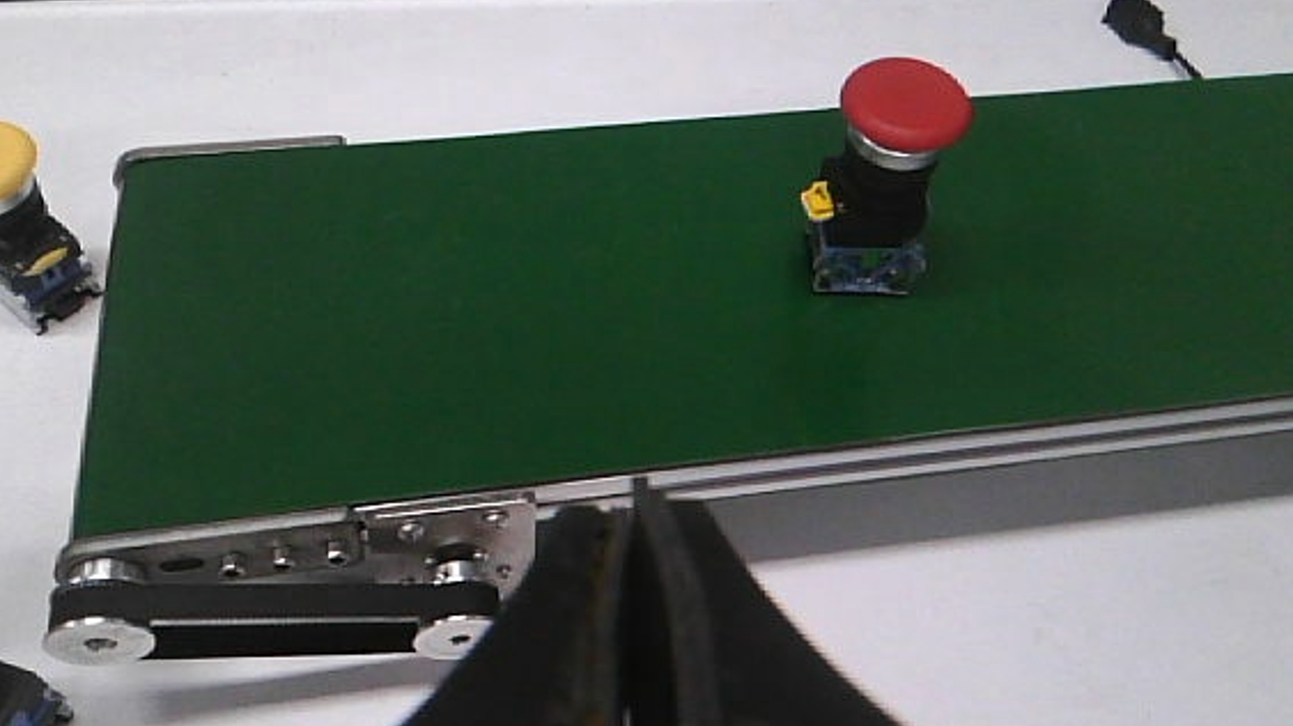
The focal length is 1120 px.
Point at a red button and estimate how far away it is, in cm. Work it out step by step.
Position in the image: (906, 104)
Endpoints: (841, 105), (970, 105)
Size in pixels = 970 - 841 = 129 px
Actual size ≈ 3.7 cm
Depth = focal length × actual size / size in pixels = 1120 × 3.7 / 129 = 32.1 cm
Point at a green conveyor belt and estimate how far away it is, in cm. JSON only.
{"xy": [380, 322], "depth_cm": 36.3}
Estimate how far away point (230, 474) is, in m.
0.326
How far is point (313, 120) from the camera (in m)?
0.514
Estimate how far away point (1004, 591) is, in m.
0.391
